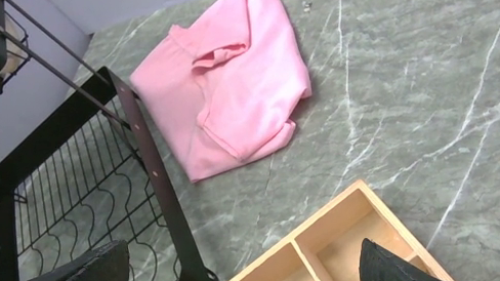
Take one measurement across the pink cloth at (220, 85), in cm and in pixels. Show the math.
True size ≈ 22.5 cm
Edge pixels: (156, 124), (295, 41)
Apparent size = √((295 - 156)² + (124 - 41)²) = 162 px
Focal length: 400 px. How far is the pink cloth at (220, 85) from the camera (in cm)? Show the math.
Distance = focal length · true size / apparent size = 400 · 22.5 / 162 = 55.6 cm
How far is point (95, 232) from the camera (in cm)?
53.3
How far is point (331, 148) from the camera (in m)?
0.43
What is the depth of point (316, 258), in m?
0.37
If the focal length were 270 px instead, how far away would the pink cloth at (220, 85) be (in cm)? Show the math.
Distance = focal length · true size / apparent size = 270 · 22.5 / 162 = 37.5 cm
